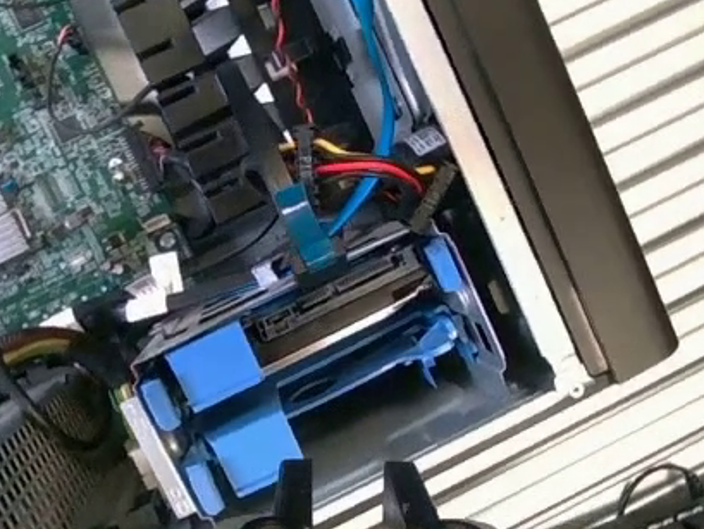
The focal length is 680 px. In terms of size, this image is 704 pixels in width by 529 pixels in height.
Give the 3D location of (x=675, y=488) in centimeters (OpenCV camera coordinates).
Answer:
(19.9, 13.8, 42.4)

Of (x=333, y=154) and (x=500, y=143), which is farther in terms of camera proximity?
(x=500, y=143)

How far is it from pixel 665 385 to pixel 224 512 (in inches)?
12.22

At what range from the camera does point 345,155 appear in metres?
0.190

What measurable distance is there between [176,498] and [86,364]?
0.289ft

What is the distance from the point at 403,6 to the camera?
0.695ft

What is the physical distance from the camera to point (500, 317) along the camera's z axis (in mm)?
235

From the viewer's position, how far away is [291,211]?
182mm

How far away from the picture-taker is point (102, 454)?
31.9 cm

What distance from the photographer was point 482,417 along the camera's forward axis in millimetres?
235

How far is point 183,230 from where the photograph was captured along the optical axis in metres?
0.351

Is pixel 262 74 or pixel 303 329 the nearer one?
pixel 303 329

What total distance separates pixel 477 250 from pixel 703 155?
0.830 feet

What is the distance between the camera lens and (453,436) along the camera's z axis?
0.750ft

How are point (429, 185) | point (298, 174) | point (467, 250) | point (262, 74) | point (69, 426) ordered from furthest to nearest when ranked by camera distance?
1. point (69, 426)
2. point (262, 74)
3. point (467, 250)
4. point (429, 185)
5. point (298, 174)

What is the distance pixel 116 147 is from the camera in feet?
1.131

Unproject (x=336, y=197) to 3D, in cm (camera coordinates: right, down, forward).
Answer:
(-0.7, -2.7, 27.9)

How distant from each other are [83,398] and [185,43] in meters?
0.183

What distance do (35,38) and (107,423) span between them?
0.645 ft

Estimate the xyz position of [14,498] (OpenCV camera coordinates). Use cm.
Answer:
(-11.7, 8.1, 22.2)

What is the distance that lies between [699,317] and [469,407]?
0.237 metres

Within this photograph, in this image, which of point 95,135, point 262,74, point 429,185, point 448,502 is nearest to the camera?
point 429,185

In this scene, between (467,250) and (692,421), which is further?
(692,421)
